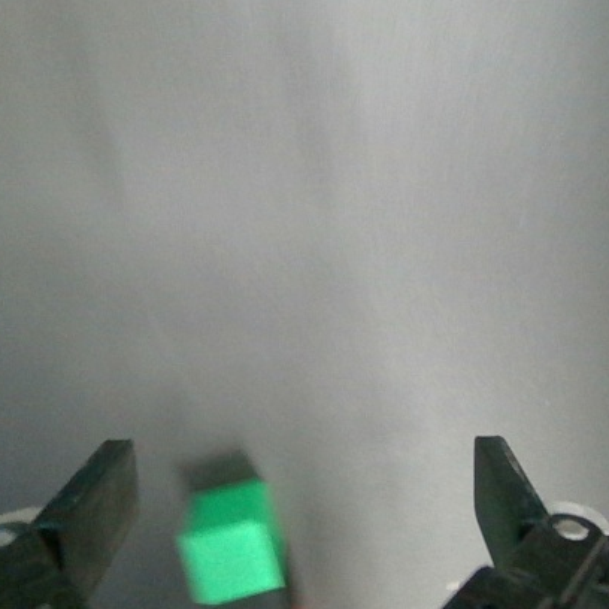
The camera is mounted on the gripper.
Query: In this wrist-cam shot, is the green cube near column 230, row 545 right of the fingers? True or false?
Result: False.
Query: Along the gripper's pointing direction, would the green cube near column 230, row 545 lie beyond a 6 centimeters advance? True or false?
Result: True.
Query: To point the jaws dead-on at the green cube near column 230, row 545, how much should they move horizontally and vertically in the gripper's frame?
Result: Left 4.1 centimeters, down 7.5 centimeters.
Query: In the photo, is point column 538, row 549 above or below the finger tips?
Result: Below.
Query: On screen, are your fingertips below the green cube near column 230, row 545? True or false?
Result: False.
